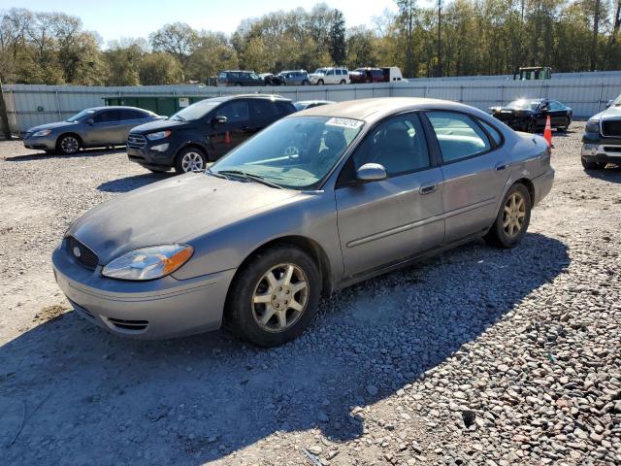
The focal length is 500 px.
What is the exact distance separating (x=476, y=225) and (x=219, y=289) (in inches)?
111

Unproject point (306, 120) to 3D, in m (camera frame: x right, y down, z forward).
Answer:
(-0.04, -1.01, 4.48)

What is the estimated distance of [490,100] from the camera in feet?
93.1

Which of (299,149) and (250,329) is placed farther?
(299,149)

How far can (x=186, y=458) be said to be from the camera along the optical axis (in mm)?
2494

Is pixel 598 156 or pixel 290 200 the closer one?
pixel 290 200

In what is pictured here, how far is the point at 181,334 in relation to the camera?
313cm

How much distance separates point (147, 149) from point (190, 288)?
7.96m

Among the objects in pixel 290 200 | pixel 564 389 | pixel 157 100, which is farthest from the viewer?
pixel 157 100

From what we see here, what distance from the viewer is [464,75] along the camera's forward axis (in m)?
73.2

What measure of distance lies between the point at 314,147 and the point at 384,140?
58 centimetres

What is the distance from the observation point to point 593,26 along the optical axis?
58.1 m

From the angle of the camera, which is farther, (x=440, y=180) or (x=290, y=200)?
(x=440, y=180)

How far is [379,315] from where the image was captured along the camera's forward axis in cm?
398

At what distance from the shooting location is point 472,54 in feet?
240

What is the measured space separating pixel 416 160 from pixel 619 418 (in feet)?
7.83

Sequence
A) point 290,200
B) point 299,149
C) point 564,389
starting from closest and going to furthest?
1. point 564,389
2. point 290,200
3. point 299,149

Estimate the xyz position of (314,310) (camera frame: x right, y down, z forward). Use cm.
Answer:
(3, 56, 364)

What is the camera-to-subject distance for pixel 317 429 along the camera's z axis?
269 cm

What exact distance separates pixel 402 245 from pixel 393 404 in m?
1.55

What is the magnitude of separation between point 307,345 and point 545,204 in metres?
5.42

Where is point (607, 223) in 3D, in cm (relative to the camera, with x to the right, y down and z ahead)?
(372, -12, 623)

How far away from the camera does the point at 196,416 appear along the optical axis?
2805 millimetres
